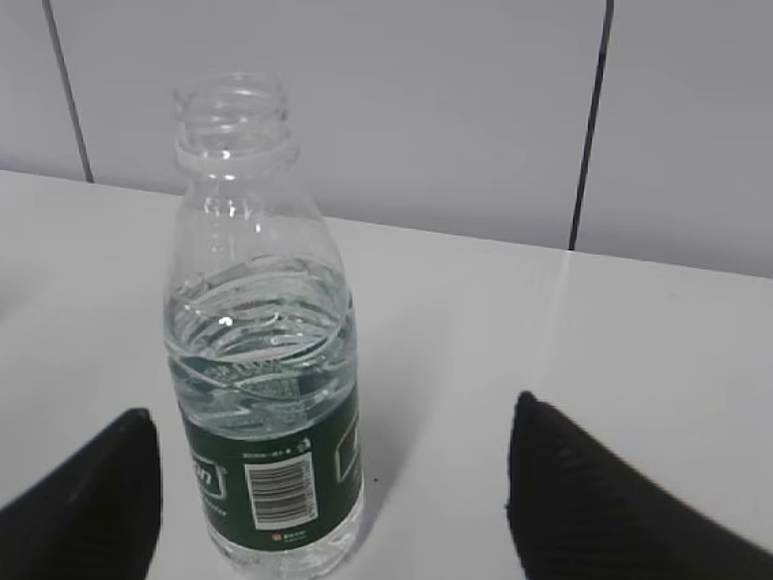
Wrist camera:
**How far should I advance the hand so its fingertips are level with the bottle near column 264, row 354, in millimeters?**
73 millimeters

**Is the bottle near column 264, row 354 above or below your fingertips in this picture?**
Above

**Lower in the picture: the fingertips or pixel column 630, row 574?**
Pixel column 630, row 574

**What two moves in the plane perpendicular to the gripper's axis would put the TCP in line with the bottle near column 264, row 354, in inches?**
Left by 0.8 inches, down by 0.9 inches

